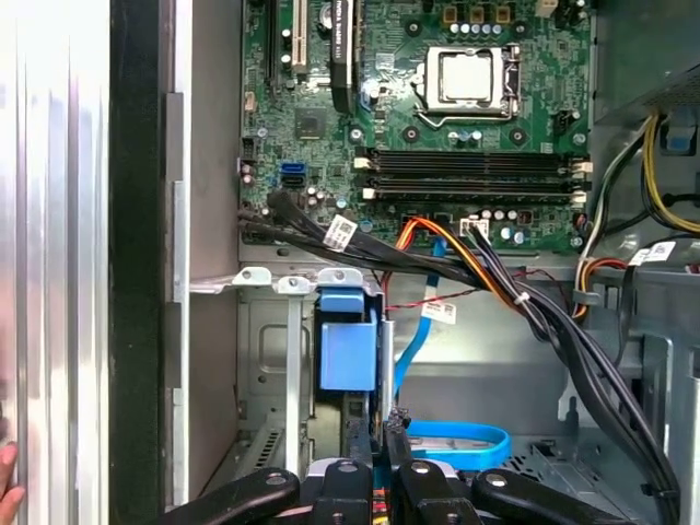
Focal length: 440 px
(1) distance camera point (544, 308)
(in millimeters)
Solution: Approx. 251 mm
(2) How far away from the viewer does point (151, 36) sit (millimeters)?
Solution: Approx. 149 mm
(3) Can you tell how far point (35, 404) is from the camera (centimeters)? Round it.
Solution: Approx. 33 cm
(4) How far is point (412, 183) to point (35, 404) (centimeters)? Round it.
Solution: Approx. 33 cm
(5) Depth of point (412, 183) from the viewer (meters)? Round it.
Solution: Approx. 0.30 m
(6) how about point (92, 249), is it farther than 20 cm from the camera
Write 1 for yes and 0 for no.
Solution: 1
